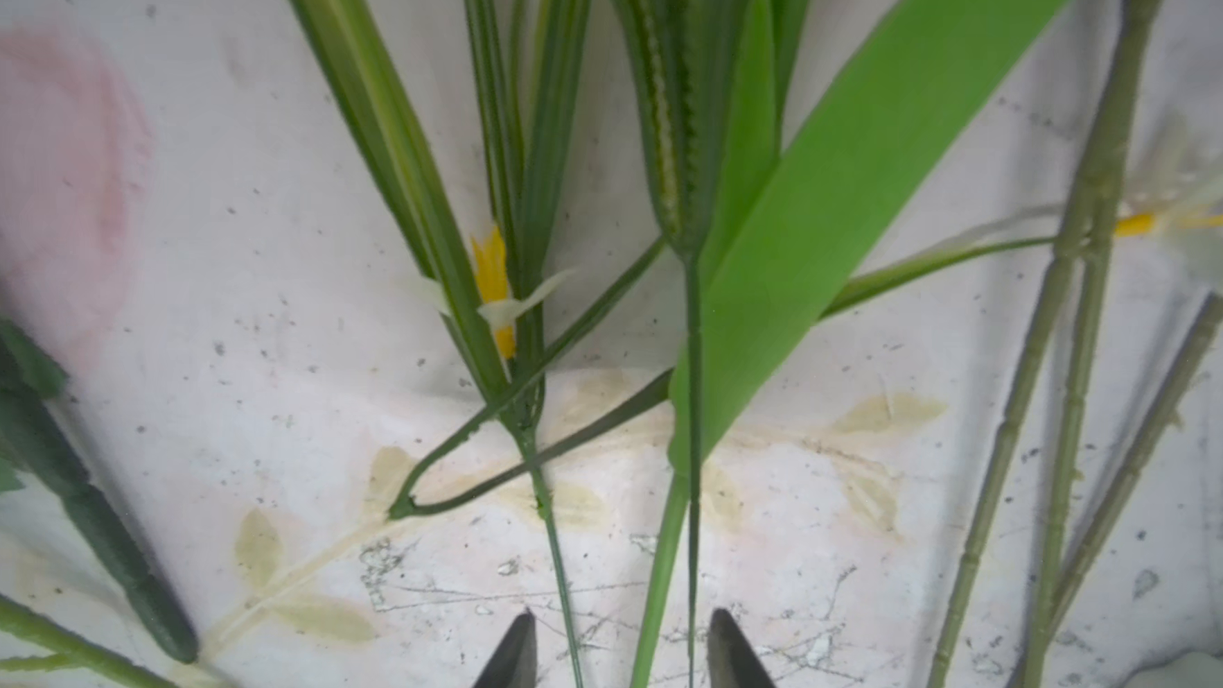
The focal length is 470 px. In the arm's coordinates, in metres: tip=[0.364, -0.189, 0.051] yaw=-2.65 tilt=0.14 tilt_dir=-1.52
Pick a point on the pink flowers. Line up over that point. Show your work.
Pink flowers: pixel (1104, 152)
Going straight down, the gripper lands at: (615, 527)
Error right in the image ≈ 0.099 m
Error up in the image ≈ 0.088 m
Image right, in the arm's axes = (cos(yaw), sin(yaw)) = (cos(-2.65), sin(-2.65)) = (-0.882, -0.472)
Image up, in the arm's axes = (-sin(yaw), cos(yaw)) = (0.472, -0.882)
Move = error right × image right + error up × image up = 0.099 × (-0.882, -0.472) + 0.088 × (0.472, -0.882) = (-0.046, -0.124) m
Goal = tip + move = (0.364, -0.189) + (-0.046, -0.124) = (0.318, -0.313) m
Length of the move = √((-0.046)² + (-0.124)²) = 0.132 m
Lined up already (within 0.02 m)? 0.132 ≥ 0.02, so no
